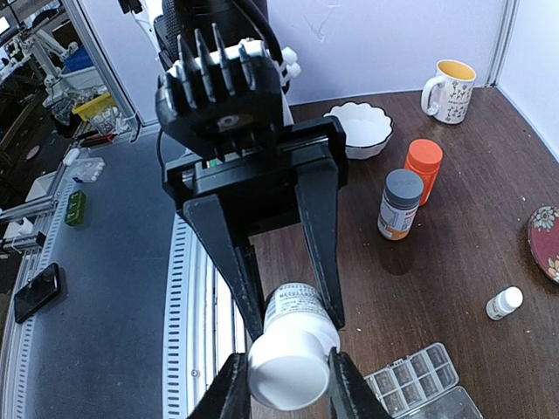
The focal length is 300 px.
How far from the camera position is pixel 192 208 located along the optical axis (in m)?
0.137

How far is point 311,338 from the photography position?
0.092 metres

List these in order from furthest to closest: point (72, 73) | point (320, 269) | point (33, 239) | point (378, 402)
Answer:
point (72, 73) → point (33, 239) → point (320, 269) → point (378, 402)

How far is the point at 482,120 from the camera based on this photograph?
564 millimetres

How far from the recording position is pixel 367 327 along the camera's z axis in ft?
1.208

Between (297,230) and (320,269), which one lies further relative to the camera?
(297,230)

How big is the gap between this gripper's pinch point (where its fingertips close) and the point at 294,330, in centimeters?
1.4

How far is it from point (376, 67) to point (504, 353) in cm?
66.6

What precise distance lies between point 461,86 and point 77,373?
2.898 feet

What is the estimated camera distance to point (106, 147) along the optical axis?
2.298 feet

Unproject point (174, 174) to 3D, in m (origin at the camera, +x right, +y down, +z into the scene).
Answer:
(-0.059, -0.018, 0.151)

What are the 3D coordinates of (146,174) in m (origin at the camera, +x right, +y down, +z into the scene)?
(-0.303, -0.073, 0.603)

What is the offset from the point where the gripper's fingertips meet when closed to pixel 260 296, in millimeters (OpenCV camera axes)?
(-14, -8, 57)

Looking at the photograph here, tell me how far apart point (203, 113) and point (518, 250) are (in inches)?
20.60

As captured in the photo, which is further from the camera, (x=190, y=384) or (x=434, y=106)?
(x=434, y=106)

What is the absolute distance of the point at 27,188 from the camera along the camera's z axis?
2.012 metres

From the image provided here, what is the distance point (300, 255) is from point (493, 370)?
0.340 meters

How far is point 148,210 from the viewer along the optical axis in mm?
541

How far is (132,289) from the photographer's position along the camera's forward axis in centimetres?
44.6

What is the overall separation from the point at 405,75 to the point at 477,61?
239 millimetres

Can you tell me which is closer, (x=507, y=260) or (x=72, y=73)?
(x=507, y=260)

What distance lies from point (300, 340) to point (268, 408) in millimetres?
319

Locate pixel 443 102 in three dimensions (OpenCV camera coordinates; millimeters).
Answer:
(332, -218, 530)

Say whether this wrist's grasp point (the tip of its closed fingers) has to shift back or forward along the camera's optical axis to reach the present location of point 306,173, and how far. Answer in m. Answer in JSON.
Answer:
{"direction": "forward", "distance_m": 0.046}

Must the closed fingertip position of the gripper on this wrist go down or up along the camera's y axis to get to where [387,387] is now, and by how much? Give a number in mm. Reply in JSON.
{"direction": "down", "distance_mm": 176}

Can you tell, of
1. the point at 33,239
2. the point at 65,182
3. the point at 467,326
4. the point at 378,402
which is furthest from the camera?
the point at 65,182

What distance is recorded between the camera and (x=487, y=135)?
0.534 metres
